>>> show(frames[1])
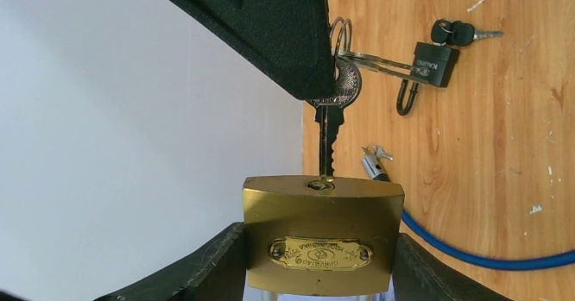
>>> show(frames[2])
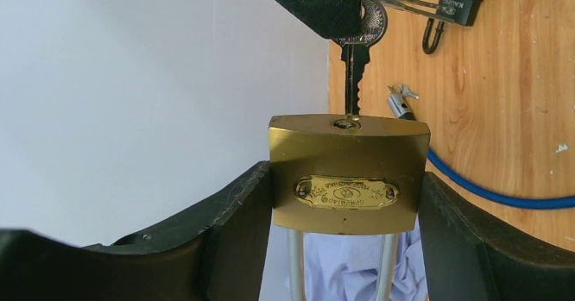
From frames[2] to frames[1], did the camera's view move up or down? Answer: up
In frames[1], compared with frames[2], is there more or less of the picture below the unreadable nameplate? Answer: less
